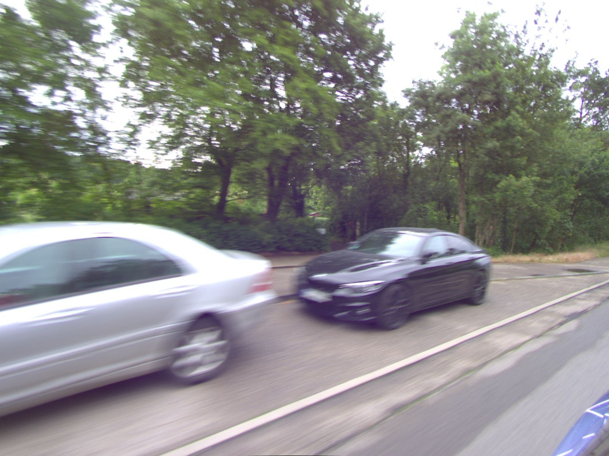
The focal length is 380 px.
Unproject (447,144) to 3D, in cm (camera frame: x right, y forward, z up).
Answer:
(618, 1643, 345)

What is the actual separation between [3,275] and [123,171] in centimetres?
1309

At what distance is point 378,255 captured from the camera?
5986 mm

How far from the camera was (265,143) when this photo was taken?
13012mm

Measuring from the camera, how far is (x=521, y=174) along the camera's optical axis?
1675 centimetres

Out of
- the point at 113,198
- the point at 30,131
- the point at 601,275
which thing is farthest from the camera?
the point at 113,198

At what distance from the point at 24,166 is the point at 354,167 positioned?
507 inches

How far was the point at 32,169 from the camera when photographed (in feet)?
41.8

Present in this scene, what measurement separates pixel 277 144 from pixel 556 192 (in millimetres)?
15382

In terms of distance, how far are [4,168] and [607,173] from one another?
27123 millimetres

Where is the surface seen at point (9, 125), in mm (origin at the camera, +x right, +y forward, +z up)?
(-9574, 11991, 3217)

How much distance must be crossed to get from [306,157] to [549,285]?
888 cm

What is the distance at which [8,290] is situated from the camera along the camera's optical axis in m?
3.61

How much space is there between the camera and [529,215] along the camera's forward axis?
2123cm

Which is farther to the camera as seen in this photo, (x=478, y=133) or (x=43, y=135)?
(x=478, y=133)

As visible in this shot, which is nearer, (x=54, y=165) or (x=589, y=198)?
(x=54, y=165)

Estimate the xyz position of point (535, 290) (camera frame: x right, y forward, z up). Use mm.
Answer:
(5413, 9009, -1415)

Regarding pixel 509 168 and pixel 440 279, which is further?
pixel 509 168

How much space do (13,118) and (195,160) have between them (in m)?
6.29

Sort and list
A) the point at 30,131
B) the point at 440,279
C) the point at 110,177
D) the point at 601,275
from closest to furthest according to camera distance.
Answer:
the point at 440,279 < the point at 30,131 < the point at 601,275 < the point at 110,177

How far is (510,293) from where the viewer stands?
27.4 ft

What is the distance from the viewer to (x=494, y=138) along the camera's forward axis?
17.3 meters

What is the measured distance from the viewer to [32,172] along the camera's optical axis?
12.7m
